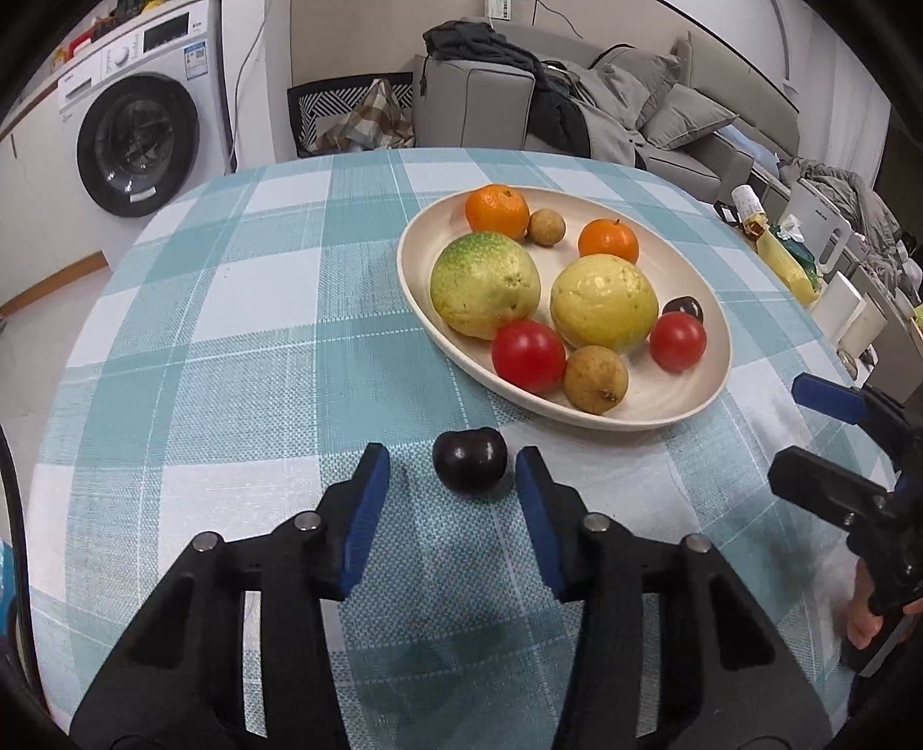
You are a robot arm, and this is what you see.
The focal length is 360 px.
Work out how far the round cream plate is from the camera's viewpoint. A rough figure will do. Use a full sentence.
The estimated depth of the round cream plate from the camera is 15 cm.
What's the camera depth reading for the red tomato at (526, 352)? A rough figure will do. Use a full sentence.
The red tomato at (526, 352) has a depth from the camera of 13 cm.
Taking depth into account, what's the distance between the small dark plum at (469, 459) and the round cream plate at (658, 399)? A rough figure will do. Use a full sentence.
The straight-line distance between the small dark plum at (469, 459) and the round cream plate at (658, 399) is 11 cm.
